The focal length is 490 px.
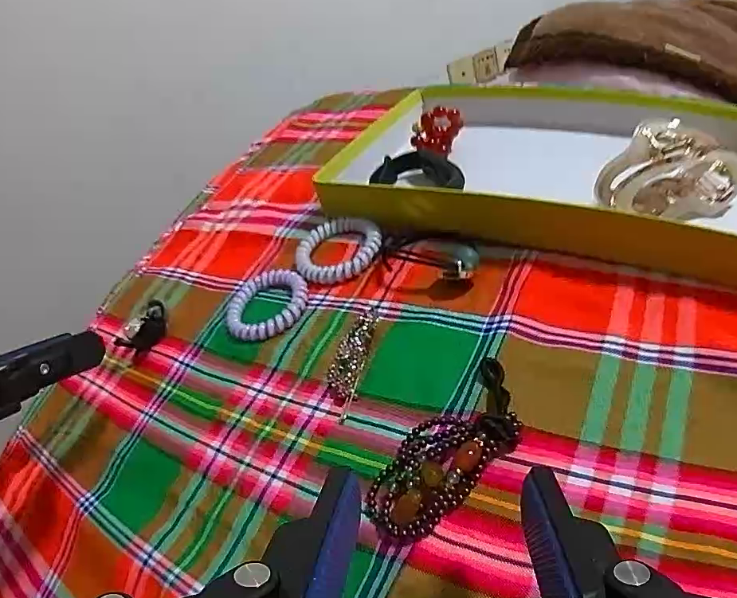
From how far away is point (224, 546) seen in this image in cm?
17.8

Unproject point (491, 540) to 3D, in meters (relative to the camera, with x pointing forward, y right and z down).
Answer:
(0.148, 0.041, 0.082)

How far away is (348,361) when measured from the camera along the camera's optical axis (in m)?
0.230

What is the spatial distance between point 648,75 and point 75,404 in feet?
1.852

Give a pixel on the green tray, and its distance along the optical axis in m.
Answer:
[559,220], 0.222 m

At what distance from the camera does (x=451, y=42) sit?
3.678ft

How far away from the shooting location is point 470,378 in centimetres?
19.9

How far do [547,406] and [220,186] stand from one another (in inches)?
14.27

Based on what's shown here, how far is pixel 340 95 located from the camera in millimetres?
517

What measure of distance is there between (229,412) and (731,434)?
22.2 cm

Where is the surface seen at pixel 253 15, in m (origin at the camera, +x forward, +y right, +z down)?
(0.838, -0.242, -0.563)

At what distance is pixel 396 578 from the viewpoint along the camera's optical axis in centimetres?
14.7

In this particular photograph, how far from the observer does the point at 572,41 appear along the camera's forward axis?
45.7cm

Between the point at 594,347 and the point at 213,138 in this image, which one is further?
the point at 213,138

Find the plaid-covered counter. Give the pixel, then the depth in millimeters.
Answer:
[721,382], 155 millimeters

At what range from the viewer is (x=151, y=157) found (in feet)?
2.806

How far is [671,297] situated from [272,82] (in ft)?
3.048

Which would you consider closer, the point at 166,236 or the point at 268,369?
the point at 268,369

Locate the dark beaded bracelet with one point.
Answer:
(441,473)

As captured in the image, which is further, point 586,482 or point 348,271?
point 348,271
